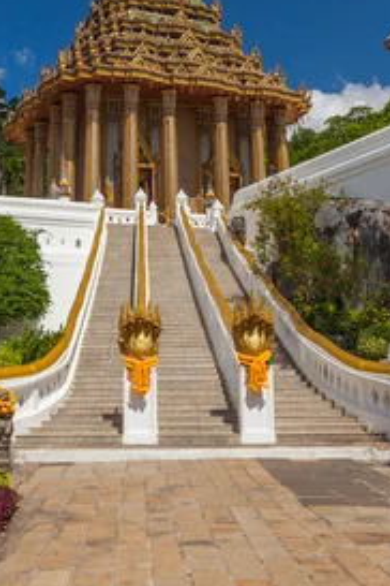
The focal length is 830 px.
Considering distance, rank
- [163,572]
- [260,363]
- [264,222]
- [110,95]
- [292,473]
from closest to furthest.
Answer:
[163,572] < [292,473] < [260,363] < [264,222] < [110,95]

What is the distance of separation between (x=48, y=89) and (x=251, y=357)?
24754 millimetres

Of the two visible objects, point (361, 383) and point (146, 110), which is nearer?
point (361, 383)

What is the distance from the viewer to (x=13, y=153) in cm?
6472

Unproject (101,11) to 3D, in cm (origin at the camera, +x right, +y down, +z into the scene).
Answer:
(-450, -1350, 3831)

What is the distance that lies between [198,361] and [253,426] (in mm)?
4207

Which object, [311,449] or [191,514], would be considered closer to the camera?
[191,514]

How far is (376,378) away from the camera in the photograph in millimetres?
13109

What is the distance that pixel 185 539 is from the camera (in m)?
7.23

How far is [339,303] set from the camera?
19.8 m

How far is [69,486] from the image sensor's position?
1010cm

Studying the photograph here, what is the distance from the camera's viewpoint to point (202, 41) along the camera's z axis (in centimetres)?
3743

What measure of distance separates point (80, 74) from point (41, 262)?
12380mm

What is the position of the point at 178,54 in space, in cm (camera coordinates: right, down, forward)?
(-70, -1053, 3559)

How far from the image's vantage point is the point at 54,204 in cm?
2579

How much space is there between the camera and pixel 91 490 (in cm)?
977

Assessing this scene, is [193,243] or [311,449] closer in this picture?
[311,449]

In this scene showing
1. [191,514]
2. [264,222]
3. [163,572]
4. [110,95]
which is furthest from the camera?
[110,95]

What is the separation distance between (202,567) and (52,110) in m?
32.2

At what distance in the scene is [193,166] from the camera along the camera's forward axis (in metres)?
37.2

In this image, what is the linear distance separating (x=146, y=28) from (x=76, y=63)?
431 cm

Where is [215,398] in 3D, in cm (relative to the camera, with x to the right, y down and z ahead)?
(36, 183, 1525)

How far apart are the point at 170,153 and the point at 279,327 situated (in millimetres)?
17650
